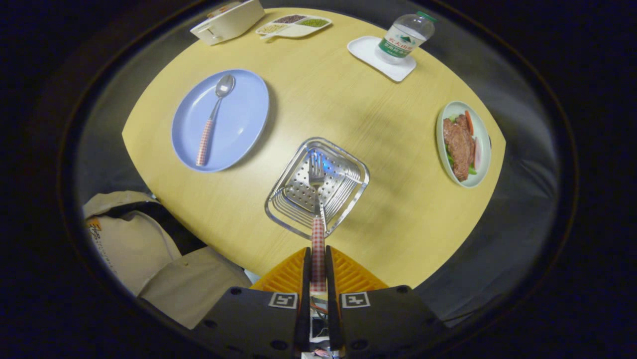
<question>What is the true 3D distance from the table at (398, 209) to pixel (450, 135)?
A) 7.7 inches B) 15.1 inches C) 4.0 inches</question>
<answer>A)</answer>
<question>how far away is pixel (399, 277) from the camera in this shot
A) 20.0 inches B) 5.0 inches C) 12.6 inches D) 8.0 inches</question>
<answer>C)</answer>
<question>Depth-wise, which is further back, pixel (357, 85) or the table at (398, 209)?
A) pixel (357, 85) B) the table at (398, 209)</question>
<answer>B)</answer>
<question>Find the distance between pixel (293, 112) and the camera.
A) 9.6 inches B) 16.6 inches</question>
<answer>A)</answer>
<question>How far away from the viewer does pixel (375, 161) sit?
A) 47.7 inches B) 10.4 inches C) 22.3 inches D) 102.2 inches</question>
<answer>B)</answer>
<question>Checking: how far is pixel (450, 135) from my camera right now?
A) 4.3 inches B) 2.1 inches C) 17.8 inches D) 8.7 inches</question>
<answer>D)</answer>
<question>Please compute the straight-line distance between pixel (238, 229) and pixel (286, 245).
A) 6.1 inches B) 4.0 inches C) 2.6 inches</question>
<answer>B)</answer>
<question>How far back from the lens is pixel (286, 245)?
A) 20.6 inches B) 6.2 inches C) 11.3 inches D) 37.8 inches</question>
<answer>C)</answer>
